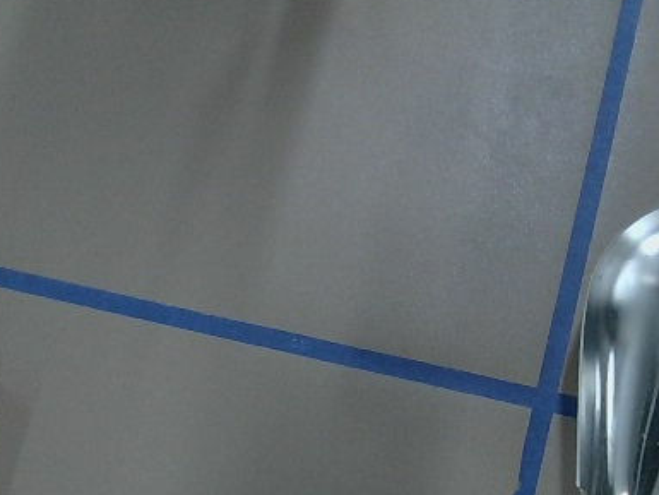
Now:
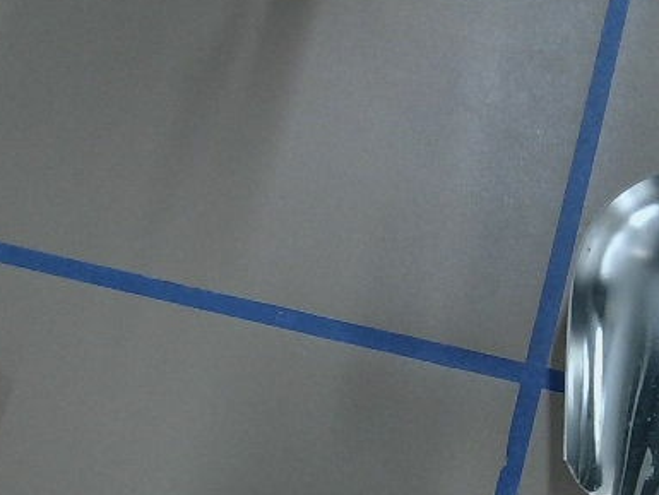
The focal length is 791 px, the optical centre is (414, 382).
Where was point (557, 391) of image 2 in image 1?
[568, 415]
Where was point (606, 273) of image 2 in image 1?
[618, 299]
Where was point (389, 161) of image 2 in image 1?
[400, 188]
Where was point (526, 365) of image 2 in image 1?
[538, 390]
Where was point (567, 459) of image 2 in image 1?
[579, 484]
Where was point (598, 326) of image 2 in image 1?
[610, 351]
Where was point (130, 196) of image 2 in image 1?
[145, 224]
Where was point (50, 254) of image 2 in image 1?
[66, 282]
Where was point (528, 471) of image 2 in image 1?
out of view
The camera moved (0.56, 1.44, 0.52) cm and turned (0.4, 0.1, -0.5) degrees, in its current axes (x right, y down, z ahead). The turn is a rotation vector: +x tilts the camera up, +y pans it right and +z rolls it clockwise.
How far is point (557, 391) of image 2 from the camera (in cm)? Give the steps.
Same point in image 1: (568, 415)
Lens distortion: small
With the camera's turn undone = (568, 415) rotated by (-0.4, -0.1, 0.5) degrees = (566, 422)
Shift in y = 422 − 391 = 31 px
Pixels from centre = 422 − 382 = 40 px
Depth = (focal length × move down − pixels from centre × move ahead) / shift = (791 × 1.44 − 40 × 0.52) / 31 = (1139.04 − 20.8) / 31 = 1118.24 / 31 = 36.1 cm
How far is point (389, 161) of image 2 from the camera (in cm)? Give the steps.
Same point in image 1: (400, 188)
Lens distortion: small
With the camera's turn undone = (400, 188) rotated by (-0.4, -0.1, 0.5) degrees = (400, 194)
Shift in y = 194 − 161 = 33 px
Pixels from centre = 194 − 382 = -188 px
Depth = (focal length × move down − pixels from centre × move ahead) / shift = (791 × 1.44 − (-188) × 0.52) / 33 = (1139.04 − (-97.76)) / 33 = 1236.8 / 33 = 37.5 cm
